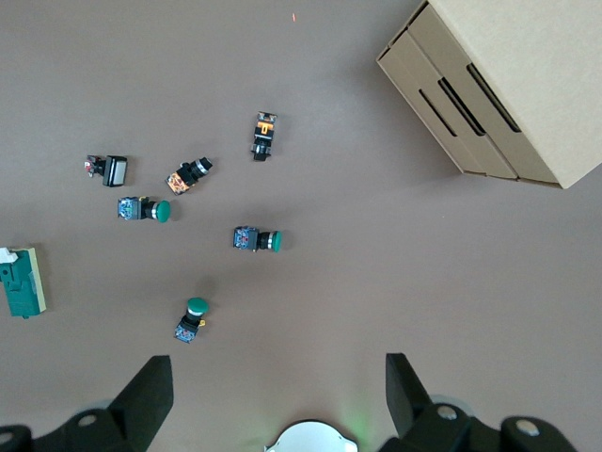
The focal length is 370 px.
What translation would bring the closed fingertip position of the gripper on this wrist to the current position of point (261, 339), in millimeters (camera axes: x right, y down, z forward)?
(-69, 152, 526)

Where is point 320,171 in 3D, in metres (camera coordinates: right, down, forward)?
(0.029, -0.095, 0.624)

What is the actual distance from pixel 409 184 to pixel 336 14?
0.979 ft

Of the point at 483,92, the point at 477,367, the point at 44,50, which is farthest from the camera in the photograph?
the point at 477,367

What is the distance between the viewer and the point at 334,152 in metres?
0.62

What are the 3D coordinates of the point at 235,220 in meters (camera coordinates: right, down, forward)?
(-0.119, -0.012, 0.641)

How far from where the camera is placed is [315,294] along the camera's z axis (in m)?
0.67

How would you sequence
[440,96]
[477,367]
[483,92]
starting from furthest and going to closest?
1. [477,367]
2. [440,96]
3. [483,92]

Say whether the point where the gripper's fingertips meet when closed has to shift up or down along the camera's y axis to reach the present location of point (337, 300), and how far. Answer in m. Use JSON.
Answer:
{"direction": "down", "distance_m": 0.076}

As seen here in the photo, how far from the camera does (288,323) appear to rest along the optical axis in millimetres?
683

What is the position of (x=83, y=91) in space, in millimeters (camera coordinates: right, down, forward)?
(-362, -223, 593)

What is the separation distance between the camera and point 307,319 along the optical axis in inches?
26.85

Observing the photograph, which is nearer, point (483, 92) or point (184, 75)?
point (483, 92)

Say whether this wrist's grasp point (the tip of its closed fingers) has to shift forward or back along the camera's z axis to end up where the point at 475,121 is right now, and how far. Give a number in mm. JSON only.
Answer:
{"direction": "forward", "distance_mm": 278}

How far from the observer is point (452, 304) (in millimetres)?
678

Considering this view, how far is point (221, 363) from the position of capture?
70.0 centimetres

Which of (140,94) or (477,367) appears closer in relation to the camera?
(140,94)

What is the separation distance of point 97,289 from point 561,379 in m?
0.91

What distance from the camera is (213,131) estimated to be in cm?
60.8

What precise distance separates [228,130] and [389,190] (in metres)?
0.29

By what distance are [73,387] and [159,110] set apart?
0.56 m

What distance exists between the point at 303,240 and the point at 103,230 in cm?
35.5

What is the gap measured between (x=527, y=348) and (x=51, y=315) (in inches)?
35.80

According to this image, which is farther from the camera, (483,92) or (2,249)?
(2,249)

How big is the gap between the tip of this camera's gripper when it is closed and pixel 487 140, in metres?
0.41

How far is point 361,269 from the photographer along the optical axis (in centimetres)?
66.2

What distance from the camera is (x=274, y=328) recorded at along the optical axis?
0.69 meters
